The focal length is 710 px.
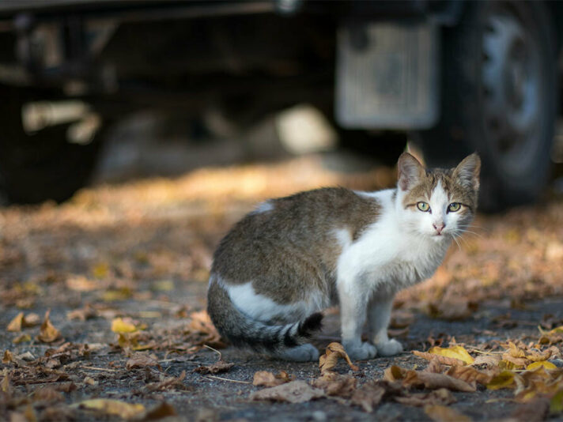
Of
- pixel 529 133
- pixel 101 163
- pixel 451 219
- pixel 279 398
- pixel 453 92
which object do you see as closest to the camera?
pixel 279 398

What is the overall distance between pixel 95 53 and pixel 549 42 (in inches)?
132

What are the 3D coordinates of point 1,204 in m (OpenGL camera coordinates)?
(-2.18, 0.05, -5.56)

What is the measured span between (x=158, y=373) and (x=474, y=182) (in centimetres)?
137

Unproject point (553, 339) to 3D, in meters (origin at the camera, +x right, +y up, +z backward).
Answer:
(1.00, -0.47, -2.61)

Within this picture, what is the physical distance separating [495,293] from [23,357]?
7.19ft

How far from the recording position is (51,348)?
2.68 metres

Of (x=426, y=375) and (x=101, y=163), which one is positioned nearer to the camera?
(x=426, y=375)

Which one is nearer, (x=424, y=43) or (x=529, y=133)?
(x=424, y=43)

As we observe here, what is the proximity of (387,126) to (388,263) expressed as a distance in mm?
1802

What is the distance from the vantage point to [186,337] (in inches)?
116

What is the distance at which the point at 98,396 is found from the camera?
211 centimetres

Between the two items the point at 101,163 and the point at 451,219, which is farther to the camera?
the point at 101,163

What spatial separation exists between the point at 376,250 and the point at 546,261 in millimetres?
1882

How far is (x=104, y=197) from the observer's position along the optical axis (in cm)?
685

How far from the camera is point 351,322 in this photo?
2.61 metres

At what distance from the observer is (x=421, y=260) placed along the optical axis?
8.54 feet

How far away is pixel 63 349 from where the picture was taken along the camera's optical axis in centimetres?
268

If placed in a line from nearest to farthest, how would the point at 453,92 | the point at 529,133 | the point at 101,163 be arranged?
the point at 453,92
the point at 529,133
the point at 101,163

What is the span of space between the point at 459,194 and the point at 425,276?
337mm

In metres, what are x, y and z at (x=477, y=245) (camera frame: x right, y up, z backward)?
(1.23, -0.22, -4.44)

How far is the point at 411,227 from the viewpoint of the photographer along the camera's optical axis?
2.57 m

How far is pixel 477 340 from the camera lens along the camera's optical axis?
9.05 feet
